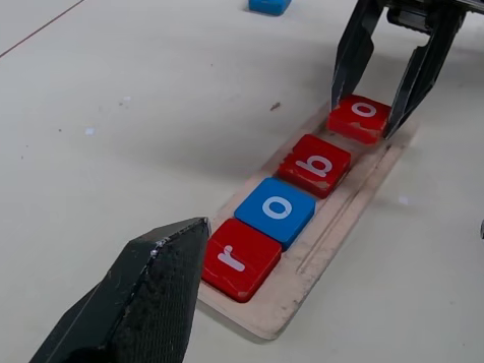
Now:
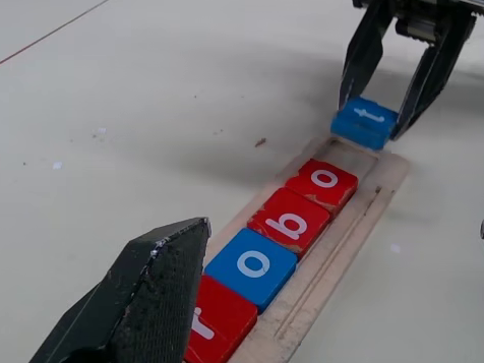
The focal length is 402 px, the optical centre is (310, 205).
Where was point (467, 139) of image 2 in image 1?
[473, 98]
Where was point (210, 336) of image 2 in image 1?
[242, 268]
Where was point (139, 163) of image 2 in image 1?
[167, 123]
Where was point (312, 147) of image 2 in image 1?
[326, 108]
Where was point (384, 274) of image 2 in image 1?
[395, 219]
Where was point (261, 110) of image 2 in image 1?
[277, 74]
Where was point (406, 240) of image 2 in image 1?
[414, 189]
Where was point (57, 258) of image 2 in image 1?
[101, 207]
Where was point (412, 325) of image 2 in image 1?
[420, 262]
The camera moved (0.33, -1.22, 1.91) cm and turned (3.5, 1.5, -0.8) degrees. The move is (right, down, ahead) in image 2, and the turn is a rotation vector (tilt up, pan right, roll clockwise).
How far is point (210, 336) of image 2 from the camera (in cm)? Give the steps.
In image 1: (242, 268)
Lens distortion: small
With the camera's turn undone = (242, 268) rotated by (-3.5, -1.5, 0.8) degrees = (229, 293)
Disparity in y = 293 - 336 = -43 px
Pixels from centre = 293 - 205 = 88 px
Depth = (focal length * move down - pixels from centre * move ahead) / disparity = (402 * (-1.22) - 88 * 1.91) / (-43) = (-490.44 - 168.08) / (-43) = -658.52 / (-43) = 15.3 cm
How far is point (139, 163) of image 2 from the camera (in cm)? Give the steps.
In image 1: (167, 123)
Lens distortion: small
With the camera's turn undone = (167, 123) rotated by (-3.5, -1.5, 0.8) degrees = (158, 146)
Disparity in x = 158 - 139 = 19 px
Pixels from centre = 158 - 310 = -152 px
Depth = (focal length * move right - pixels from centre * move ahead) / disparity = (402 * 0.33 - (-152) * 1.91) / 19 = (132.66 - (-290.32)) / 19 = 422.98 / 19 = 22.3 cm
